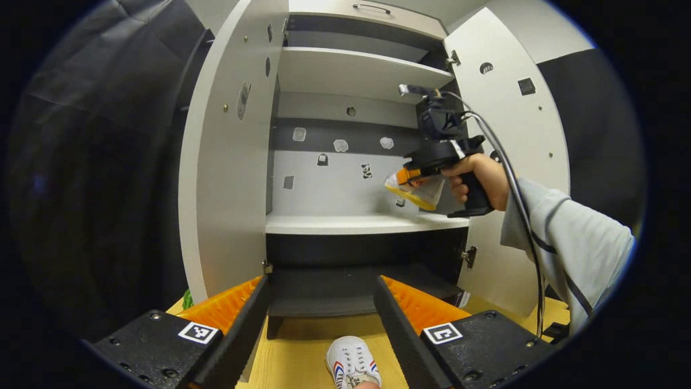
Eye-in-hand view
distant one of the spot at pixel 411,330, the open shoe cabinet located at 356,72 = open shoe cabinet located at 356,72
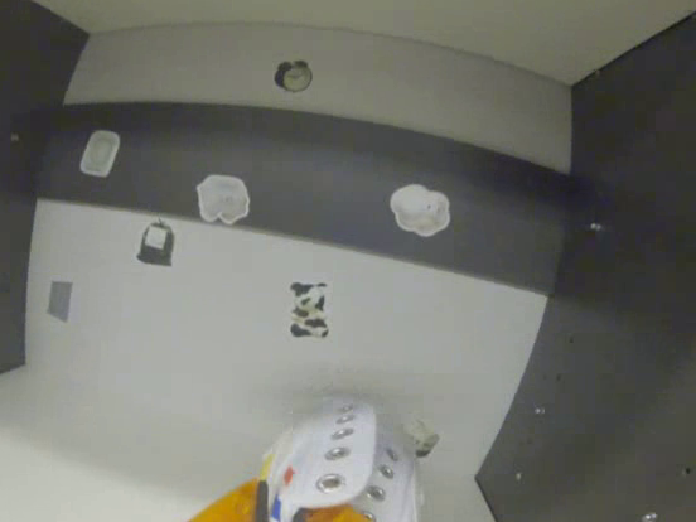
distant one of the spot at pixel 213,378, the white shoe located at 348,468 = spot at pixel 213,378
